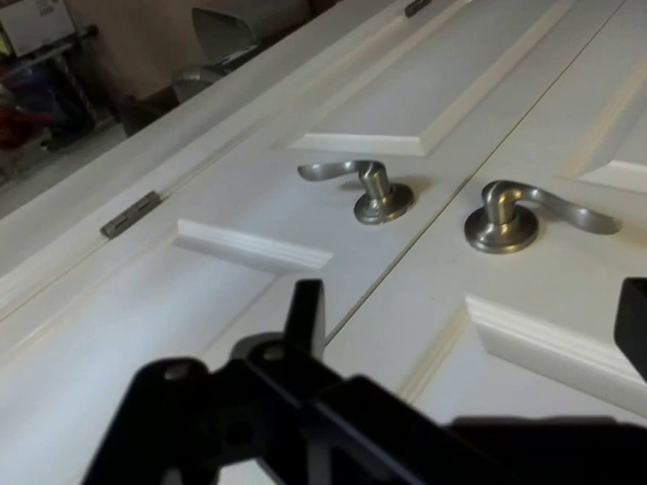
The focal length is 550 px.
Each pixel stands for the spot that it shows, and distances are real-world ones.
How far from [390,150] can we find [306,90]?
37.9 cm

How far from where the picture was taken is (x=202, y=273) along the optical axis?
65.8 cm

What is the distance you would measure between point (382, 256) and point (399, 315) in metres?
0.092

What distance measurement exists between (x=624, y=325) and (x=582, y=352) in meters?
0.265

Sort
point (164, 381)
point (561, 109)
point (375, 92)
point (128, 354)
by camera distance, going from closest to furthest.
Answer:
point (164, 381)
point (128, 354)
point (561, 109)
point (375, 92)

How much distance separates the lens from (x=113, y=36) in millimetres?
3014

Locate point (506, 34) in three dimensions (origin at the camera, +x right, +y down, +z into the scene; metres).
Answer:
(0.330, -0.375, 0.964)

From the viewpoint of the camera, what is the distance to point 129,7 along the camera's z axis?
2814 millimetres

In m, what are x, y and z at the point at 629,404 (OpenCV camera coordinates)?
(0.209, 0.111, 0.354)

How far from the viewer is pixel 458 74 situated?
880 mm

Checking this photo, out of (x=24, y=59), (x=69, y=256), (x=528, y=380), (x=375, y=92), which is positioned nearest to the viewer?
(x=528, y=380)

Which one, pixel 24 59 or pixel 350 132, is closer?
pixel 350 132

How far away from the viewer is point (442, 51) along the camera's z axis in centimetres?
100.3

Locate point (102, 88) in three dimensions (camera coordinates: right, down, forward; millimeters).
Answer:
(-1255, -883, 3270)

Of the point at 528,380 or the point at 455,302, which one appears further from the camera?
the point at 455,302

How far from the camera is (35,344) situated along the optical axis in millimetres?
655

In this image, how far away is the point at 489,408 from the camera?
38.4 centimetres

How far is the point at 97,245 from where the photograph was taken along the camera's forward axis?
31.91 inches

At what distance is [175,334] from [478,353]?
0.311m

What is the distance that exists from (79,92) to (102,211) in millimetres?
2474

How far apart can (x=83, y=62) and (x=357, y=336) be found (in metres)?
3.263

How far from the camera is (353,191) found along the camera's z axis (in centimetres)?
68.1
